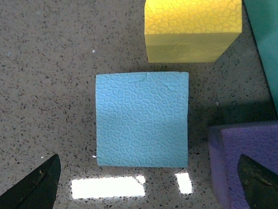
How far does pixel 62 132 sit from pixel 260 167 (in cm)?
16.2

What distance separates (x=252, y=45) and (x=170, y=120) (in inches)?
4.55

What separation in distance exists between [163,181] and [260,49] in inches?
5.42

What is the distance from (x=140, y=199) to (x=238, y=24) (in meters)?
0.153

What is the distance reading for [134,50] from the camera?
200 mm

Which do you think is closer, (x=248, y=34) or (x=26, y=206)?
(x=26, y=206)

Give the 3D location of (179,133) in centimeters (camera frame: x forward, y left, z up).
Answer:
(13.2, -2.5, -1.8)

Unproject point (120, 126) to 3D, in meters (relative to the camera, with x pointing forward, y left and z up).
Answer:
(0.136, 0.012, -0.014)

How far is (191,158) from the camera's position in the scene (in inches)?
7.34

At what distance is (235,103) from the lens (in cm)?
18.8

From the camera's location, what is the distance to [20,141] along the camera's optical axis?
199 mm

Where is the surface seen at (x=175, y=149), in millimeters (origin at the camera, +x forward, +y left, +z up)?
(131, -22, -27)

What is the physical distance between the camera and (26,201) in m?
0.067

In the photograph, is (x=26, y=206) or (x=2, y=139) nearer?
(x=26, y=206)

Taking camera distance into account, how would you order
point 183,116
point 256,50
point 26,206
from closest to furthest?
point 26,206
point 183,116
point 256,50

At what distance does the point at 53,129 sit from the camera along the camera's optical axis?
198mm

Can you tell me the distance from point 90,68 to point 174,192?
0.443 ft

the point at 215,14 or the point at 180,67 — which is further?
the point at 180,67

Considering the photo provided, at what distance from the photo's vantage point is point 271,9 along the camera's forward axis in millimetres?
160

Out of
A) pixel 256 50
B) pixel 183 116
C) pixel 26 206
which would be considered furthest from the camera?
pixel 256 50

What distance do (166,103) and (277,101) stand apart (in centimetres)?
10.1

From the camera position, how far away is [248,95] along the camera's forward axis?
188 mm

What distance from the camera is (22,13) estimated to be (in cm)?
21.2
